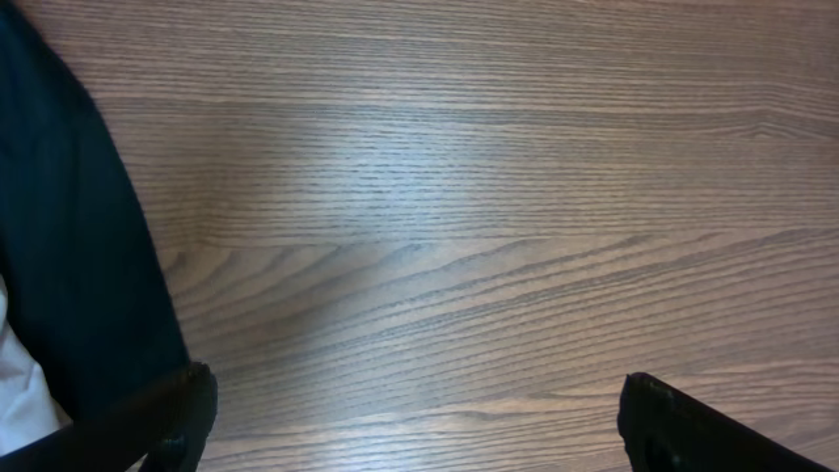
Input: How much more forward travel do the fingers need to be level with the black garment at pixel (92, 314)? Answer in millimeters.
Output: about 123 millimeters
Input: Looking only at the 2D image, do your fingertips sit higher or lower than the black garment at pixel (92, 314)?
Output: lower
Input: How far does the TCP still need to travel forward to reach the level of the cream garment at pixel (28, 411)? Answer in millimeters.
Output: about 83 millimeters
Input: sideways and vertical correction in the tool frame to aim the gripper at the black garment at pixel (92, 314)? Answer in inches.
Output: 7.3 inches left, then 2.8 inches down
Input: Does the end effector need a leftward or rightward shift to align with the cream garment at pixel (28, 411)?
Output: left
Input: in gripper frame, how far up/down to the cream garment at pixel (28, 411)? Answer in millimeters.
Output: 101 millimeters down
